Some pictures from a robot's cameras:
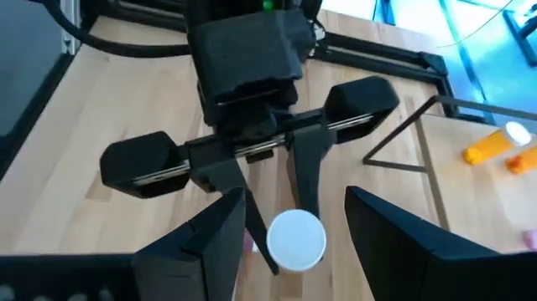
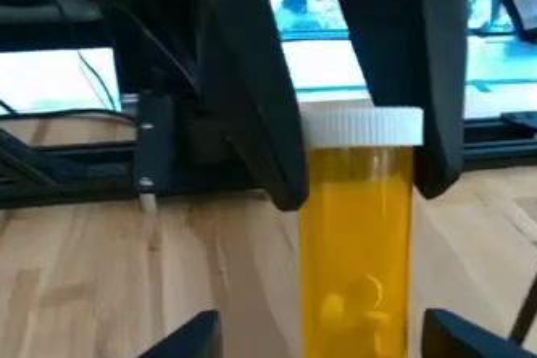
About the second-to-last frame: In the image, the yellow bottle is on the right.
